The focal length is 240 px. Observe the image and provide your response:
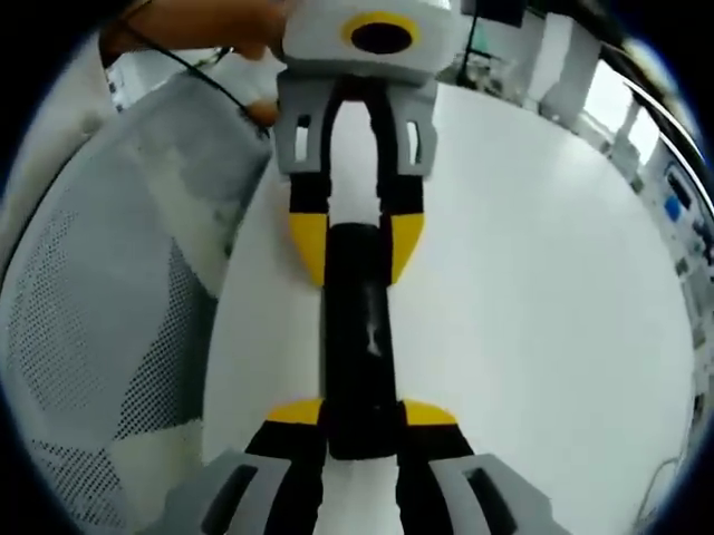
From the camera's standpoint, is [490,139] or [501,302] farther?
[490,139]

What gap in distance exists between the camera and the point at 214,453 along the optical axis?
0.330ft

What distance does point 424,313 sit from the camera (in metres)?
0.148

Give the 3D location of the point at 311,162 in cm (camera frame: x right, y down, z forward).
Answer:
(-2.5, -6.6, 11.3)

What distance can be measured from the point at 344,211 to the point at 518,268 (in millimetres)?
155

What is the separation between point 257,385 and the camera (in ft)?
0.409

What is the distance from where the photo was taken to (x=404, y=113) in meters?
0.108

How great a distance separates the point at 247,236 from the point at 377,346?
0.135 m

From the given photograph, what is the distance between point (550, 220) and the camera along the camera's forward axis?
0.647ft

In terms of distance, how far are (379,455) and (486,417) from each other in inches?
2.85

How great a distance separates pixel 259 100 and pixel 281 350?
31.94 inches

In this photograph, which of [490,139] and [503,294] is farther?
[490,139]

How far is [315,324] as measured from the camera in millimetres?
143

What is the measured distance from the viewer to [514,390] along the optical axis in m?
0.122

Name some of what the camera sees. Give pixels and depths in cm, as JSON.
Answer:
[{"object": "remote", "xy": [357, 336], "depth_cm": 12.5}]

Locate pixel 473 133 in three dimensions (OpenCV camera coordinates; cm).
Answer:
(17.9, -23.8, 28.0)

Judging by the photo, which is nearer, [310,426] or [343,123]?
[310,426]

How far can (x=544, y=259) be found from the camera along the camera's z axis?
0.171 meters
